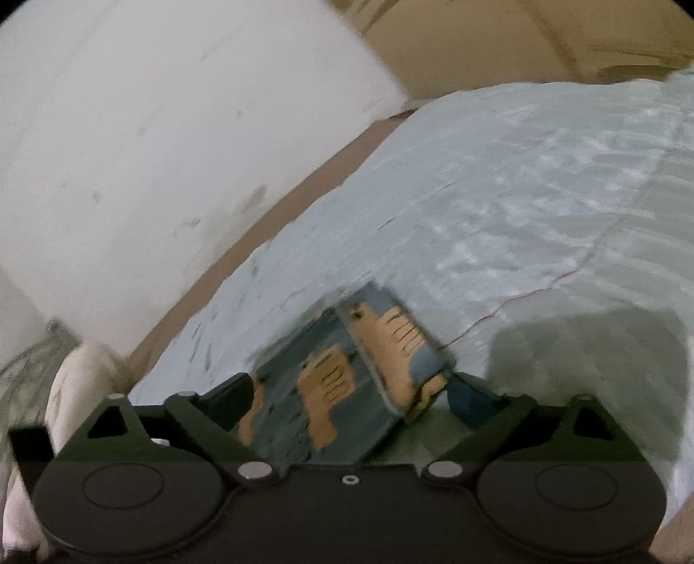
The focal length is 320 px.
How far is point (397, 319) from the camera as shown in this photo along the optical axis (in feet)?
0.634

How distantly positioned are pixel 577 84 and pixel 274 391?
45.2 centimetres

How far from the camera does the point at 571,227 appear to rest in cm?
15.4

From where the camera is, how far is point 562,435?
0.062 m

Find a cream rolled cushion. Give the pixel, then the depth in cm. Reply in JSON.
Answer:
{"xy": [78, 382], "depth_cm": 74.0}

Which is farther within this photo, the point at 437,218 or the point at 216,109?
the point at 216,109

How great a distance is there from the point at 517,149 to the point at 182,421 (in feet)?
1.035

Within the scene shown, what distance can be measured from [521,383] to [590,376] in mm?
32

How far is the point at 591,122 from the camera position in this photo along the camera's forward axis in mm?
182

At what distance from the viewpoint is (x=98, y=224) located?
1.251 m

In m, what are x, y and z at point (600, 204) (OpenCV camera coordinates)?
(0.148, -0.056, 0.145)

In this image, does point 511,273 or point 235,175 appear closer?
point 511,273

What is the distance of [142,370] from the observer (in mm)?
1088

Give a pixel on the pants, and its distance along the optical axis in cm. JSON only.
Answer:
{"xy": [330, 386], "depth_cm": 18.1}

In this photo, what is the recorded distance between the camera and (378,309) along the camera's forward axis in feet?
0.700

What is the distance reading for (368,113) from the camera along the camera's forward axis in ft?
4.069

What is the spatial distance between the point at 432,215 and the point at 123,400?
268 mm

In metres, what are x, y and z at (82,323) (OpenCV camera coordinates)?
(-1.668, 0.155, 1.492)

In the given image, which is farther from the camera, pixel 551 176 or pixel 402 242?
pixel 402 242
